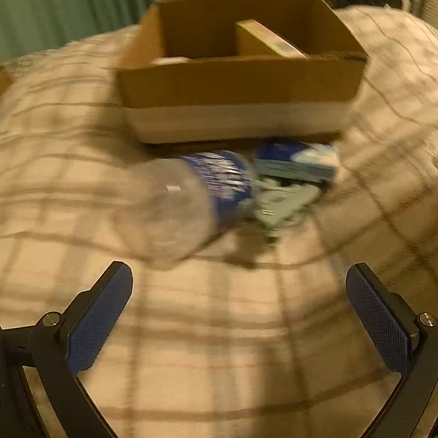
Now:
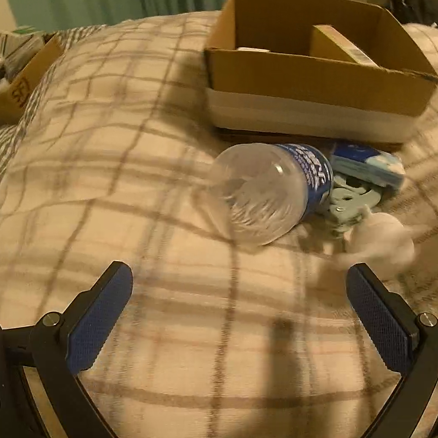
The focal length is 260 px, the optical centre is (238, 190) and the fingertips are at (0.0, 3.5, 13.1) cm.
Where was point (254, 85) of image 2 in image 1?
[170, 97]
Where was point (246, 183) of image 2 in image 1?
[159, 200]
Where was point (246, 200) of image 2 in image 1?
[159, 217]
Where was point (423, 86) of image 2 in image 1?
[351, 68]
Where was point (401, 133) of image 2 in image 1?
[339, 120]
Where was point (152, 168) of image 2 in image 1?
[76, 195]
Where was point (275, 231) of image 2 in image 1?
[185, 245]
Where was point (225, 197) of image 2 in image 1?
[142, 216]
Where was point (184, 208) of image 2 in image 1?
[101, 231]
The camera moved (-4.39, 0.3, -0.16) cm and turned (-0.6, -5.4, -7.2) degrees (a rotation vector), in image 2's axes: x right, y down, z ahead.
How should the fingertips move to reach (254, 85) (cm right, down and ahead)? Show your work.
Match in image 1: (170, 97)
Lens distortion: too large to triangulate
Estimated depth ≈ 20.6 cm
Right of the camera ≈ 1.3 cm
Down from the camera ≈ -8.8 cm
From the fingertips = (right, down, depth) − fingertips = (1.3, -8.8, 20.6) − (0.0, 3.5, 13.1) = (1.3, -12.3, 7.5) cm
Would closing now pinch that exact spot? no
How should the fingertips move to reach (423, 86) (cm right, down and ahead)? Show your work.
Match in image 1: (351, 68)
Lens distortion: too large to triangulate
Estimated depth ≈ 17.5 cm
Right of the camera ≈ 16.5 cm
Down from the camera ≈ -9.3 cm
From the fingertips = (right, down, depth) − fingertips = (16.5, -9.3, 17.5) − (0.0, 3.5, 13.1) = (16.5, -12.8, 4.4) cm
Would closing now pinch that exact spot? no
